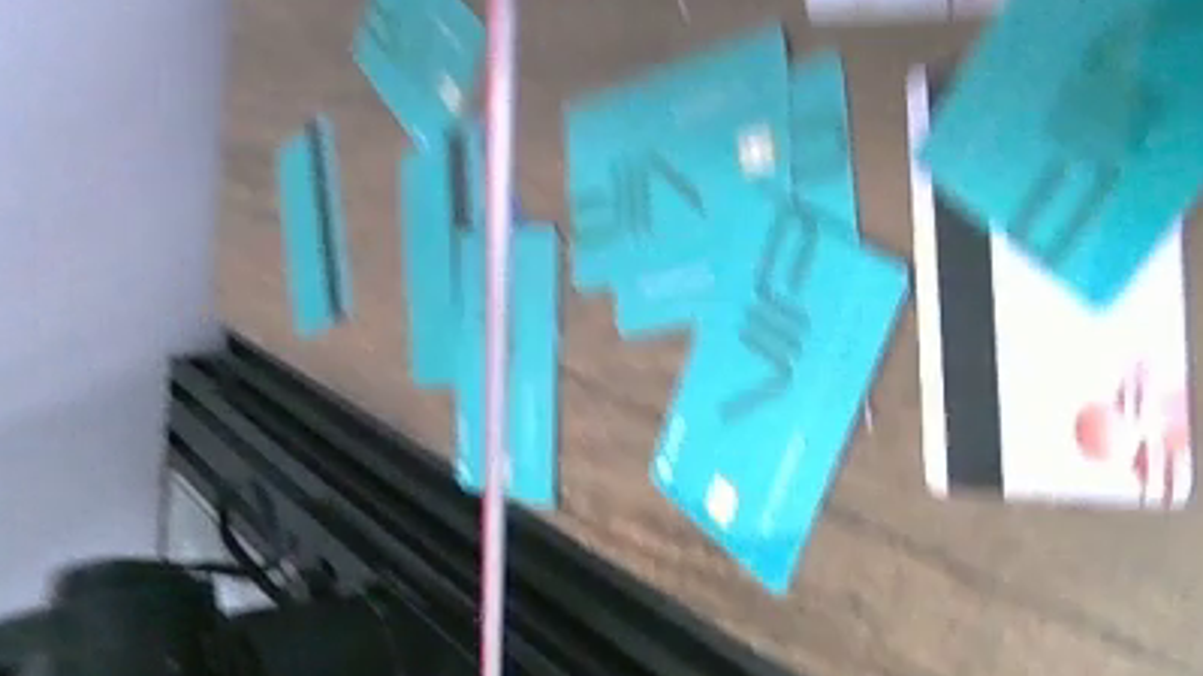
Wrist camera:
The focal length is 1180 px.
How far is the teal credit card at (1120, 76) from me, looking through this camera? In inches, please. The teal credit card at (1120, 76) sits about 8.1 inches away.
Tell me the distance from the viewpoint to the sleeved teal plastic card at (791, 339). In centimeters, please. Roughly 27.6 centimeters.
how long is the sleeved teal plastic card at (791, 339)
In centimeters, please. It comes to about 8.5 centimeters.
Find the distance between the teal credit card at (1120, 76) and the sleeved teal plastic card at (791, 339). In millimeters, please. Close to 91 millimeters.
